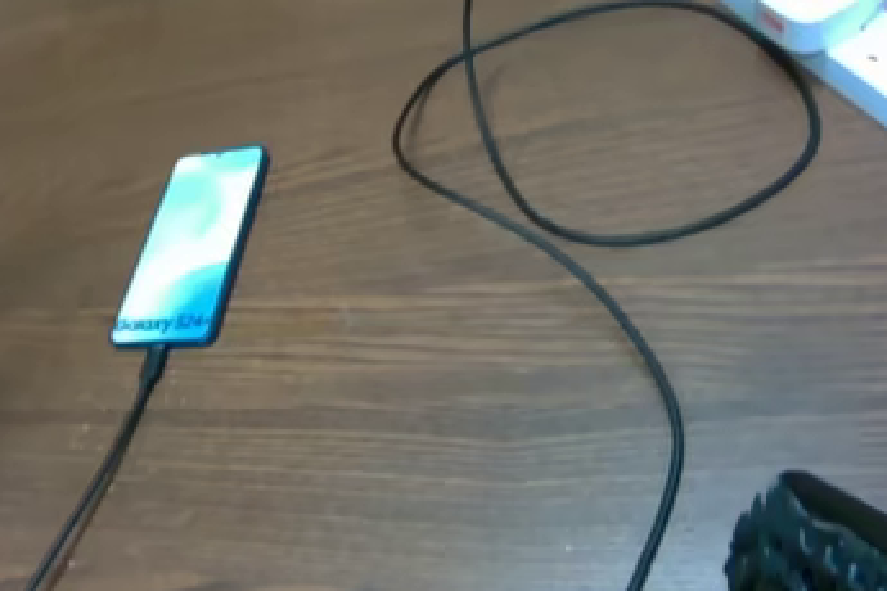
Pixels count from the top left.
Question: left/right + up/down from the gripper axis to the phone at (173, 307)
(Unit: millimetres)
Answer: Go 118 millimetres to the left and 204 millimetres down.

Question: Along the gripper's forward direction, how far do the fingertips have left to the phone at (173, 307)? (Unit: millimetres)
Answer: Close to 377 millimetres.

